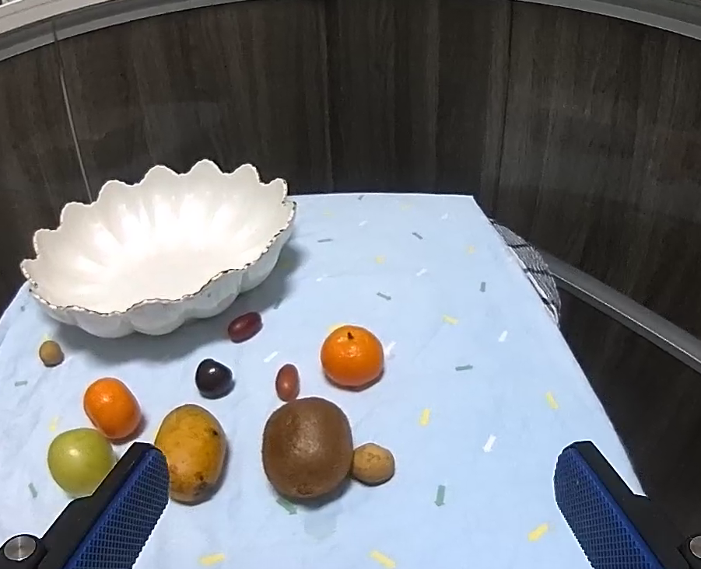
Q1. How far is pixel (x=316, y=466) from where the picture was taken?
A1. ~0.253 m.

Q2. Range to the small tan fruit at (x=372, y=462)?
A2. ~0.272 m.

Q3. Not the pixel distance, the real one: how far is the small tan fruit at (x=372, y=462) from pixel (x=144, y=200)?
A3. ~0.428 m.

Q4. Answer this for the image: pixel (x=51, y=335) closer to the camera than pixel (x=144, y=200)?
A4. Yes.

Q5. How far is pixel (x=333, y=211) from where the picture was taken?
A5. ~0.582 m.

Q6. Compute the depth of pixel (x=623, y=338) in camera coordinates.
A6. ~0.515 m.

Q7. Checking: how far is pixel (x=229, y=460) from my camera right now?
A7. ~0.298 m.

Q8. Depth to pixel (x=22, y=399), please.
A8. ~0.335 m.

